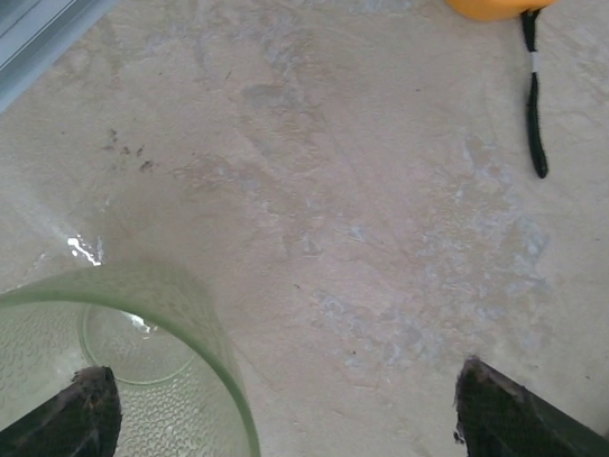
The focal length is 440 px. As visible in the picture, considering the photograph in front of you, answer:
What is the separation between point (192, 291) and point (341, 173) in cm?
8.8

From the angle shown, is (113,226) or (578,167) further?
(578,167)

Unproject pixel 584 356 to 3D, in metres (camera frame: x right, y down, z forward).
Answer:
(0.151, 0.069, 0.241)

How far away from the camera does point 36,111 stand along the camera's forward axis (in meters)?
0.178

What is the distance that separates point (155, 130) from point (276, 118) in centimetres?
5.4

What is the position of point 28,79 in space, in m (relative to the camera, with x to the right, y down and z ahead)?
(-0.119, -0.064, 0.181)

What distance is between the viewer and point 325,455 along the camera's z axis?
0.704ft

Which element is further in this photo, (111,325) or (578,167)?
(578,167)

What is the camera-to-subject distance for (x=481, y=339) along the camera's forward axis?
228 mm

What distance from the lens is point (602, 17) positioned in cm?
22.9

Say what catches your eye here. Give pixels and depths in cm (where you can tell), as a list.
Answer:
- translucent yellow-green plastic tumbler [178,345]
- tabletop [375,193]: 21.1 cm

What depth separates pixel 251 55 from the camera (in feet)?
0.639

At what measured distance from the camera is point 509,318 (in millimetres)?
230

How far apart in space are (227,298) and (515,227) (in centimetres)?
14.9

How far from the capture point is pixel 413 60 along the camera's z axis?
21.0 cm

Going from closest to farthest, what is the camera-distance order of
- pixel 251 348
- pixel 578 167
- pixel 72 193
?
pixel 72 193 → pixel 251 348 → pixel 578 167

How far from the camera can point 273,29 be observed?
19.6cm

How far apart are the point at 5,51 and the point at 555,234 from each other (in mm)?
281
